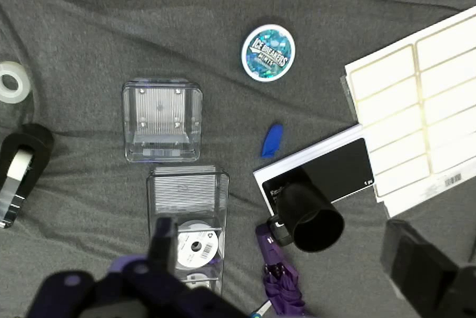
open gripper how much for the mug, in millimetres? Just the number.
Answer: 82
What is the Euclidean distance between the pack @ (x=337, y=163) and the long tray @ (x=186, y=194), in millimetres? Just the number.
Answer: 272
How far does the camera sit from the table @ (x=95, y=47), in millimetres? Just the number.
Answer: 538
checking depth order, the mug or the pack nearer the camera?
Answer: mug
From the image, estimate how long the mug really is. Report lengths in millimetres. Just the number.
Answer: 124
